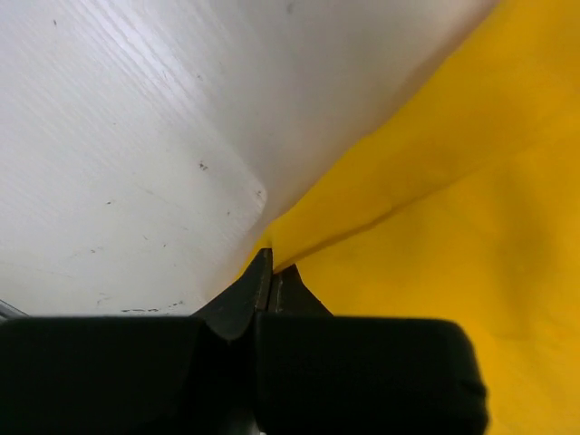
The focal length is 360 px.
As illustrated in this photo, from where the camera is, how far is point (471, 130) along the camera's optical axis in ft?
0.415

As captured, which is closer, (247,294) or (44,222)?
(247,294)

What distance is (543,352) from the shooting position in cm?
18.2

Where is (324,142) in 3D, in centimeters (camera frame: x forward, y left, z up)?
(13.7, -1.3, 3.0)

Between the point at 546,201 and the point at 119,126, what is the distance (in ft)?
0.552

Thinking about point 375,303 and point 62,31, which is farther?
point 375,303

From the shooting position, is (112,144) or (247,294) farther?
(112,144)

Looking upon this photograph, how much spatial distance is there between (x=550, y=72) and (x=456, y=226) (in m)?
0.064

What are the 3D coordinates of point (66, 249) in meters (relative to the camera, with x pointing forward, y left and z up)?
(0.177, 0.113, -0.015)

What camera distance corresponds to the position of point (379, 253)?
0.163 m

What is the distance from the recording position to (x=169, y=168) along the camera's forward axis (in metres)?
0.146

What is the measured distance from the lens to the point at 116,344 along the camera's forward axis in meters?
0.032

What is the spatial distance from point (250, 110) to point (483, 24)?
8.0 cm

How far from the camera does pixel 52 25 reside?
0.379ft

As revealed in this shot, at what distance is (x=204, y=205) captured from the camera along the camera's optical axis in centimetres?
15.7

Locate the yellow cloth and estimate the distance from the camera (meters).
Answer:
[435, 208], 0.149 meters

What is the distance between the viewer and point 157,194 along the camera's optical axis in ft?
0.507
